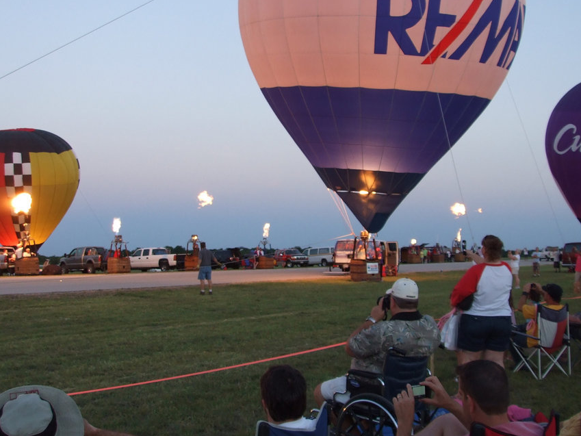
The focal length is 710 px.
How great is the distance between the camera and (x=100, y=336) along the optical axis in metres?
10.9

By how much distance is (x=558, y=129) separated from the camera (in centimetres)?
3054

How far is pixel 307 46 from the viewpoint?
19335mm

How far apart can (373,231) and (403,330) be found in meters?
18.2

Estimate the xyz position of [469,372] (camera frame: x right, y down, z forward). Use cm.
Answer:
(83, 72, 332)

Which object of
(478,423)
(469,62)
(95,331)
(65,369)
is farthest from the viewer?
(469,62)

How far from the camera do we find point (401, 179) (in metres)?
21.5

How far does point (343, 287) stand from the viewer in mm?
21640

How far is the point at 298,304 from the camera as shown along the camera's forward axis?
1588 centimetres

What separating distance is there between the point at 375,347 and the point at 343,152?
16.0 meters

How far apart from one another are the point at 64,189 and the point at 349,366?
3270 centimetres

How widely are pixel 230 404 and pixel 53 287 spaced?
51.3ft

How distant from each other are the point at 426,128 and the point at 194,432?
1578cm

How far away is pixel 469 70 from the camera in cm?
1934

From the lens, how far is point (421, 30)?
1828 centimetres

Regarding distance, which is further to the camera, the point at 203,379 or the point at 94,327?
the point at 94,327

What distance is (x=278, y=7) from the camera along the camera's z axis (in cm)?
1949

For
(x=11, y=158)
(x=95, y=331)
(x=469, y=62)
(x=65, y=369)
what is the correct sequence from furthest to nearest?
1. (x=11, y=158)
2. (x=469, y=62)
3. (x=95, y=331)
4. (x=65, y=369)

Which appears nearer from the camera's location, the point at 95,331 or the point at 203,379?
the point at 203,379

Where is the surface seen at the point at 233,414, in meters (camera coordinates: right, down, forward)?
(-0.49, 1.69, 6.15)

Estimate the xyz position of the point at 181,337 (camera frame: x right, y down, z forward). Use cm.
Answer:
(-165, 179, 1074)

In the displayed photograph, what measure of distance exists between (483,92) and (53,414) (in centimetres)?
1949
